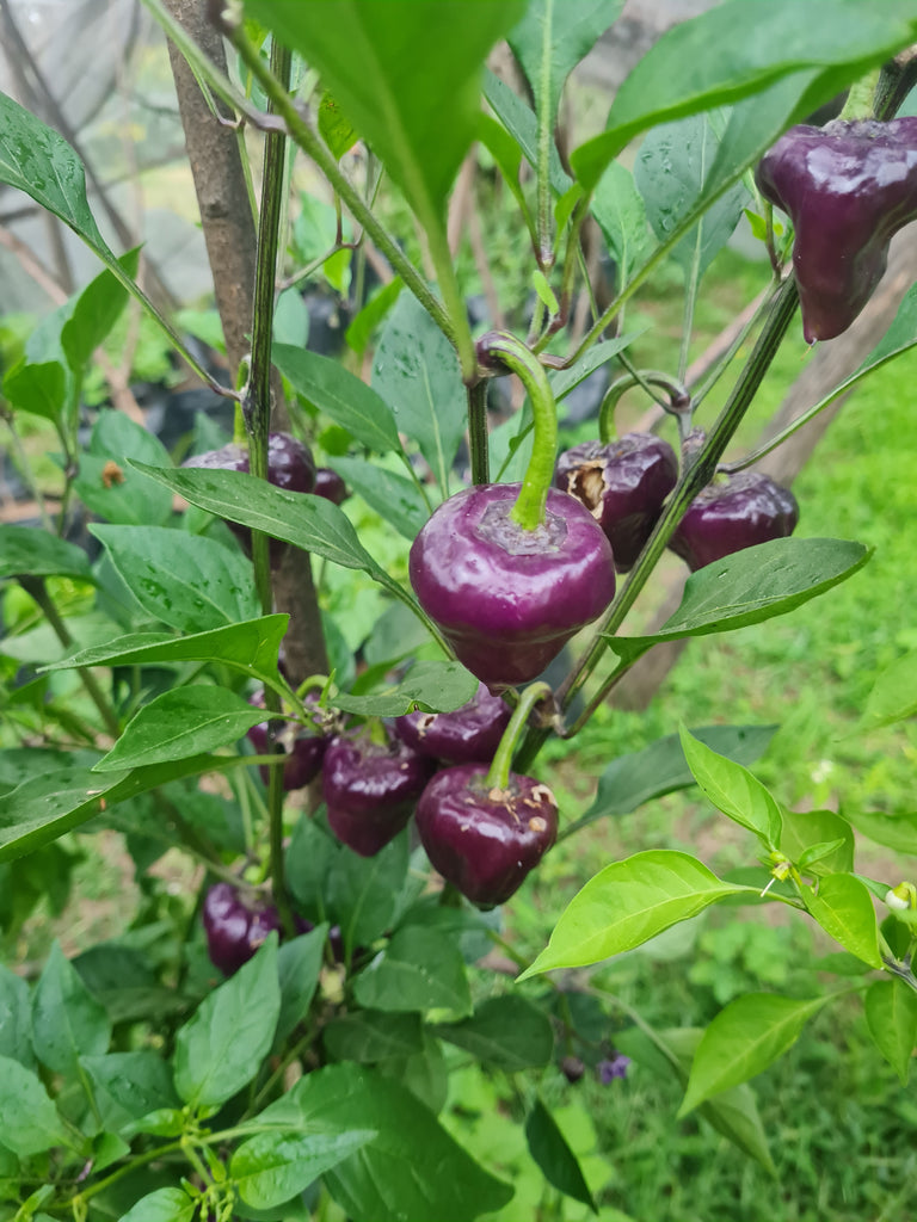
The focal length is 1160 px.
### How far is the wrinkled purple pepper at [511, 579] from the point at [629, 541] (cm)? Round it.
8

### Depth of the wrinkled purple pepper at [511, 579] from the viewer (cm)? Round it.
19

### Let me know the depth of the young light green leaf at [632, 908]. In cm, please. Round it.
21

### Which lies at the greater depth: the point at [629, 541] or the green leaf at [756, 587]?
point at [629, 541]

